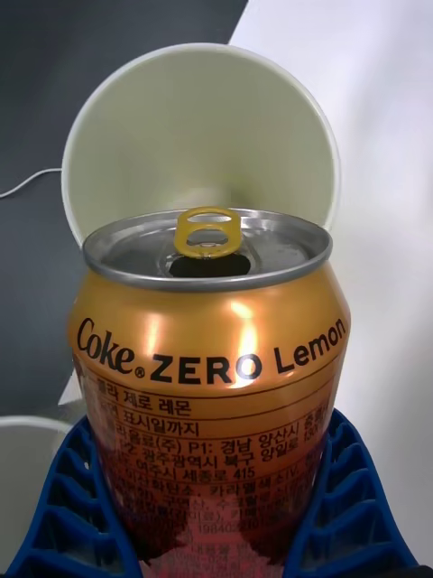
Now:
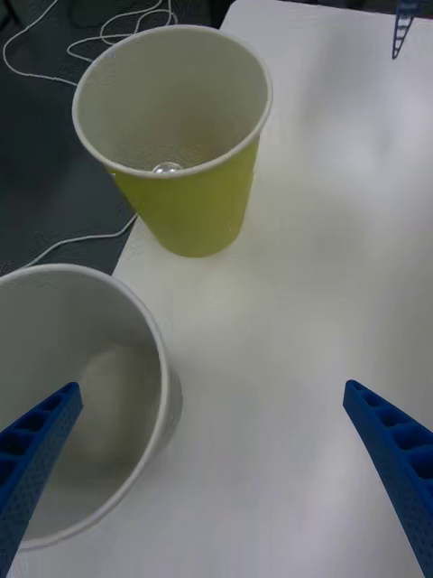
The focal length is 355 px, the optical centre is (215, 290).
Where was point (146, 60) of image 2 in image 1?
[171, 82]
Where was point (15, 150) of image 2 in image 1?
out of view
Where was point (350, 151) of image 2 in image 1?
[402, 179]
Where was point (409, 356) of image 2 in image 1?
[411, 436]
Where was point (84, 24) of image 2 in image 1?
out of view
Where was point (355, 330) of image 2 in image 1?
[362, 401]
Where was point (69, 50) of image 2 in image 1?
out of view
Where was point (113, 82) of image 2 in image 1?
[121, 113]
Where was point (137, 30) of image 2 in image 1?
out of view
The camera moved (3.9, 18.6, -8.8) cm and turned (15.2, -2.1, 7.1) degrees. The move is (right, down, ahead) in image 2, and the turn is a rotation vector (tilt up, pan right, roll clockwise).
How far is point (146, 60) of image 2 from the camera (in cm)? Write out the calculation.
Same point in image 1: (171, 82)
Lens distortion: small
With the camera's turn undone = (171, 82) rotated by (-15.2, 2.1, -7.1) degrees = (171, 199)
Disparity in y = 199 - 60 = 139 px
Pixels from centre = 199 - 290 = -91 px
Depth = (focal length * move down - pixels from centre * move ahead) / disparity = (355 * 18.6 - (-91) * (-8.8)) / 139 = (6603 - 800.8) / 139 = 5802.2 / 139 = 41.7 cm
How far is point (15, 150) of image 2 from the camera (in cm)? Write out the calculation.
Same point in image 1: out of view, so can't triangulate
Depth ≈ 166.3 cm
